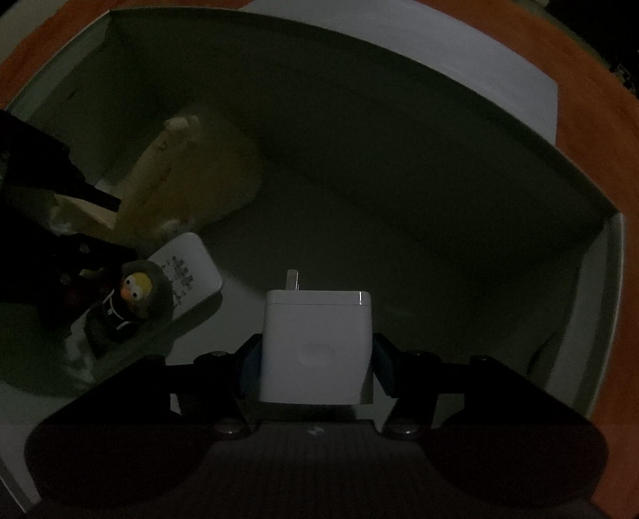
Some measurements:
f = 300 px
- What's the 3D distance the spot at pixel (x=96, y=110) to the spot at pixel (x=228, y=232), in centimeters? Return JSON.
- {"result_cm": 17.7}
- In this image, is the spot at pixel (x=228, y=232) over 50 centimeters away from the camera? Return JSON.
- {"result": false}
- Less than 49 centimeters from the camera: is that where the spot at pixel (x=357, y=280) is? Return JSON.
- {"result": true}
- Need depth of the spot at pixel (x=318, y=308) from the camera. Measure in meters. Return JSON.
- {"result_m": 0.121}
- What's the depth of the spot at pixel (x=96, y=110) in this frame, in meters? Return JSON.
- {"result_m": 0.173}
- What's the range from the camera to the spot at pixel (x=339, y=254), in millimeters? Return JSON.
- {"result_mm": 222}
